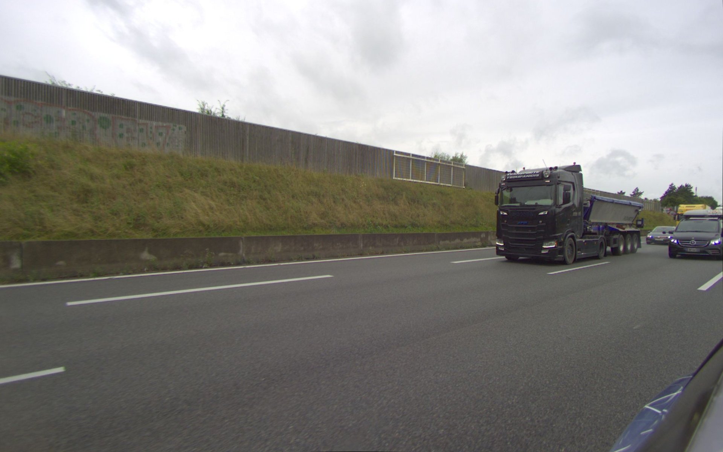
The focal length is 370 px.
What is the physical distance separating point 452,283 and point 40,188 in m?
14.6

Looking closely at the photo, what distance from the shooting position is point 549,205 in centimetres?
1395

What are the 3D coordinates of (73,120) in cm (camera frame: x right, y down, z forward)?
(-1333, -460, 1763)

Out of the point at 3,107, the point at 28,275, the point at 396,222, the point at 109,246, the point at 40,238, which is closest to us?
the point at 28,275

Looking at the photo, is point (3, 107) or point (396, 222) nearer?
point (3, 107)

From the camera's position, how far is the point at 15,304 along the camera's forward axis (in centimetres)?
676

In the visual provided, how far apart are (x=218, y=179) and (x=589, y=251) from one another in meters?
17.2

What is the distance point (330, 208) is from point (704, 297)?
16.7 meters

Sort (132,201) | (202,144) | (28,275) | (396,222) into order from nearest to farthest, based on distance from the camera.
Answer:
(28,275)
(132,201)
(202,144)
(396,222)

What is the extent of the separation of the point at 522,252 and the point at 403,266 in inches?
204

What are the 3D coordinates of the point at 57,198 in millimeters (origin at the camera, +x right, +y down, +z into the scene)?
(-10728, -796, 13393)

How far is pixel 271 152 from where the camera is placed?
2424 cm

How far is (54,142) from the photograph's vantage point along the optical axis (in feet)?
53.0

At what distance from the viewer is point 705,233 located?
16.5 metres

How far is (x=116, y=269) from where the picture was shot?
35.1 ft

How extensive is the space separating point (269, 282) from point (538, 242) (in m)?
10.3

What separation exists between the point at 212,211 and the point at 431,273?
10503 mm

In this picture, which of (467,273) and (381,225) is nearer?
(467,273)

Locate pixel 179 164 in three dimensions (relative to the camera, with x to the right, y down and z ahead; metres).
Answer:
(-8.79, -2.70, 18.49)

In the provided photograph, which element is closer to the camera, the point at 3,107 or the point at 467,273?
the point at 467,273

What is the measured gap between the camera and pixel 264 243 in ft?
46.7

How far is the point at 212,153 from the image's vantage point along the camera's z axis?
21.8 meters

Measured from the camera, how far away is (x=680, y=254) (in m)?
17.8
